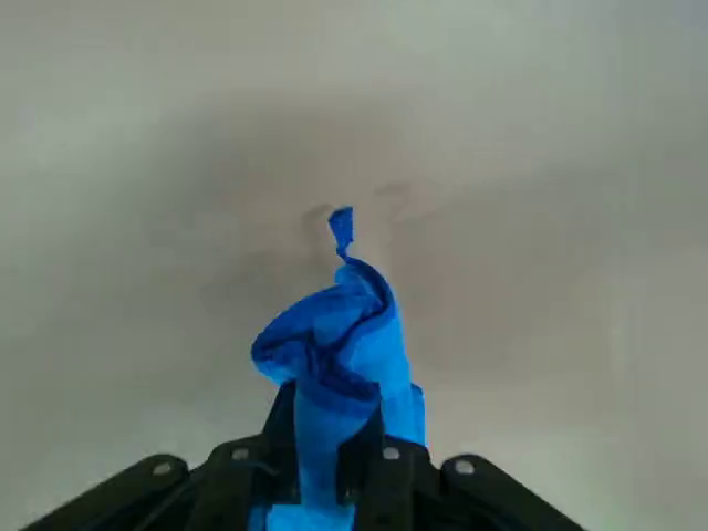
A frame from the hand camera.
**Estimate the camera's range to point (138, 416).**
about 337 millimeters

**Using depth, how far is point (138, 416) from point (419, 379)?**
about 223 millimeters

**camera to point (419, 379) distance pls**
about 319 millimeters

